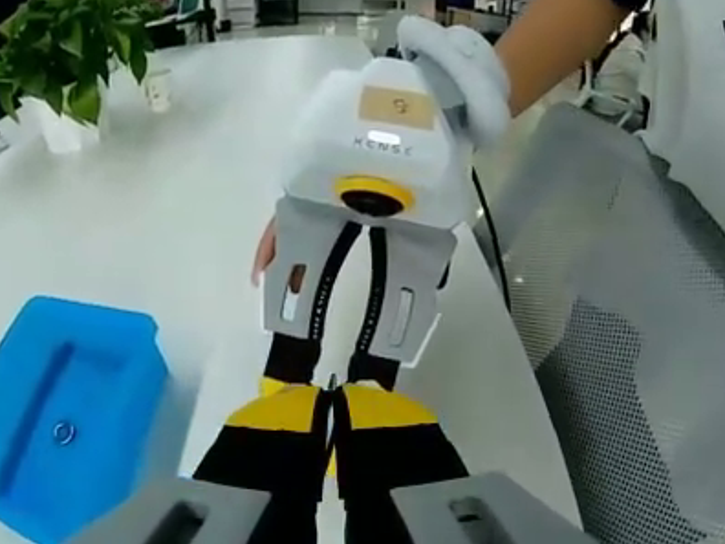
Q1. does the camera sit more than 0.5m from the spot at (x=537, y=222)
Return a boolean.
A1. False

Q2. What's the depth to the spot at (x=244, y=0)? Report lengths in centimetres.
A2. About 483.3cm from the camera.

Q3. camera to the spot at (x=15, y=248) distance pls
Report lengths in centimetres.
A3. Around 32.2cm.

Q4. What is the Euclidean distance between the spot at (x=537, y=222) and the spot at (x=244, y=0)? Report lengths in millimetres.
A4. 6494mm

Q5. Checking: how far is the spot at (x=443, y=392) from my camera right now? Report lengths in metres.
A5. Approximately 0.256m.

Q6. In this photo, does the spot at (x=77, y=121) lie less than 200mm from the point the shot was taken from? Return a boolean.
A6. False

